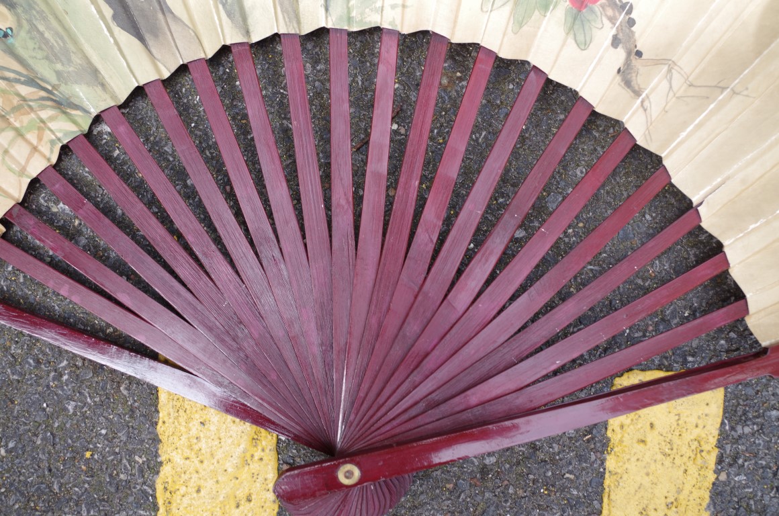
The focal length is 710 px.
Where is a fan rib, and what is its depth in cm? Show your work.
Position in the image: (342, 209)
Opposite edges: (339, 29), (339, 441)
Span in pixels = 441 - 29 = 412 px
True span ≈ 36.0 cm
Depth = focal length · true span / span in pixels = 710 · 36.0 / 412 = 62.0 cm
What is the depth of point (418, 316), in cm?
60.7
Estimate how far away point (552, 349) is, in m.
0.624
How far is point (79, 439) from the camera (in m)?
0.696
